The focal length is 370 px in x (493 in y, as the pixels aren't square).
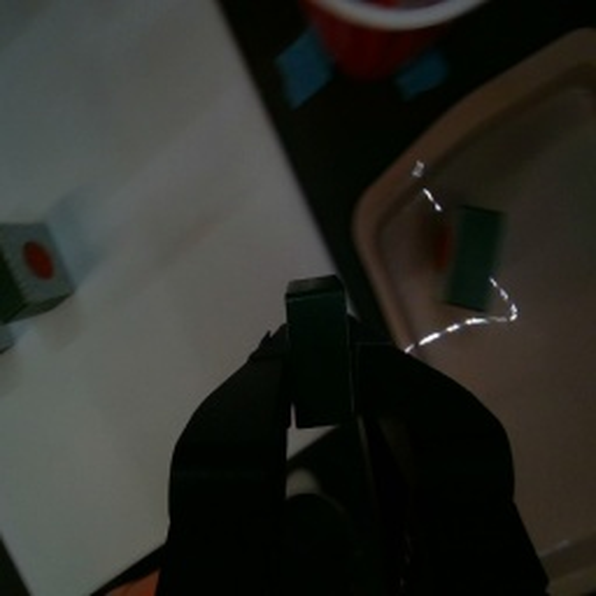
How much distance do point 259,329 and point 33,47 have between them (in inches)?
8.10

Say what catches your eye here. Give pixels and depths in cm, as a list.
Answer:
- pink tray [524, 152]: 21.2 cm
- board [140, 213]: 24.1 cm

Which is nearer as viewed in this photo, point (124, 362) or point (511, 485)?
point (511, 485)

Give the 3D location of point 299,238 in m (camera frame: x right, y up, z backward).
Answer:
(-0.001, 0.028, -0.230)

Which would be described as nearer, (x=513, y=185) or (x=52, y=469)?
(x=513, y=185)

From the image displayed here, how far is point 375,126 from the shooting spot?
22.0 cm

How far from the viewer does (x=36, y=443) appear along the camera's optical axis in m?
0.263

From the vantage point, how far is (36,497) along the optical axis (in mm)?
268

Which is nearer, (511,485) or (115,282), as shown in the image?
(511,485)

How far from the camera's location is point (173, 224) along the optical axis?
0.783ft

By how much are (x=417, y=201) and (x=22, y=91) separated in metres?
0.267

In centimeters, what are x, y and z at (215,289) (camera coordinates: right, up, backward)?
(-5.6, 0.4, -23.9)

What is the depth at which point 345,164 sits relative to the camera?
0.223 meters

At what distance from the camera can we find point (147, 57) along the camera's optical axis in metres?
0.232

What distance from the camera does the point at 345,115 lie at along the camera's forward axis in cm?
22.1

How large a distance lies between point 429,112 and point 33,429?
0.316 meters

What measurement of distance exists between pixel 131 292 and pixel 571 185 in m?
0.279

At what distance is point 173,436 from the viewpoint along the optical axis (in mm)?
250
